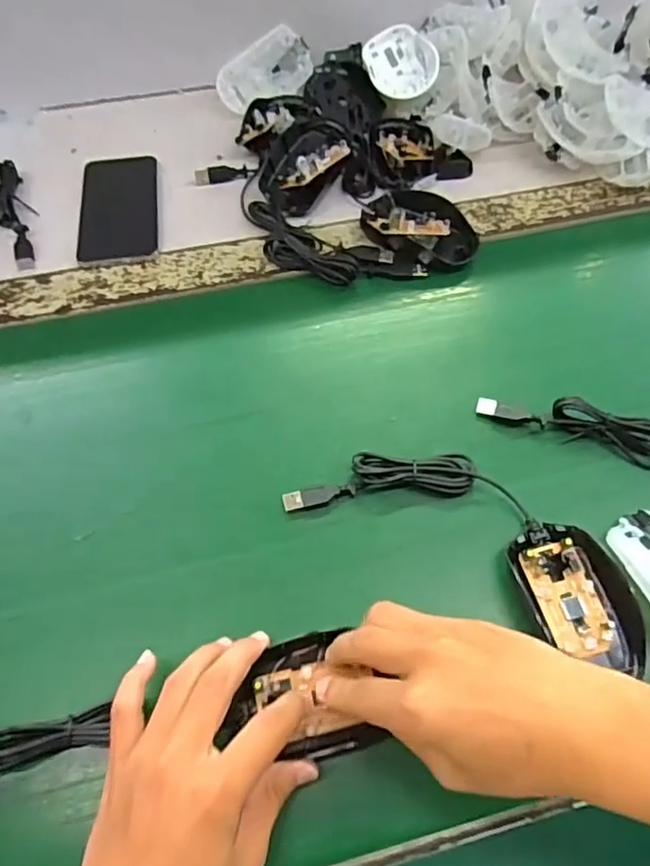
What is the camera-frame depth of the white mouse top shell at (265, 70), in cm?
60.4
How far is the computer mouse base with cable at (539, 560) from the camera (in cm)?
37.9
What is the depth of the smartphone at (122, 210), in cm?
52.8
